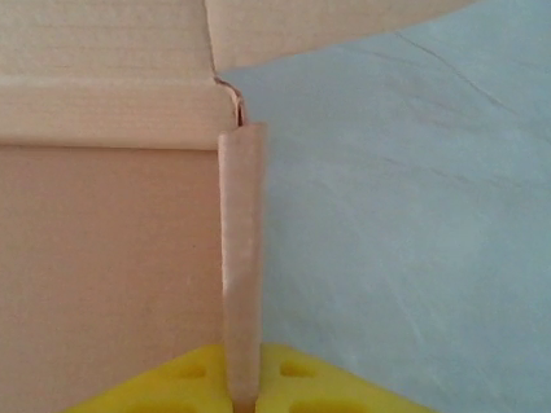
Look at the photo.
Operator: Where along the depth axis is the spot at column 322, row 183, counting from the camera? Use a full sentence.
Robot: From the viewpoint of this photo, the spot at column 322, row 183 is 0.142 m away.
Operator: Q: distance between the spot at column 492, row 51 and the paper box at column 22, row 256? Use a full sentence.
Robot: The estimated distance from the paper box at column 22, row 256 to the spot at column 492, row 51 is 0.136 m.
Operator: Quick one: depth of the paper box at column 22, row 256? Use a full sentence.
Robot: The camera sees the paper box at column 22, row 256 at a depth of 0.111 m.
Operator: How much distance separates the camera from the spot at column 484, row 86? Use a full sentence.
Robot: The camera is separated from the spot at column 484, row 86 by 0.146 m.
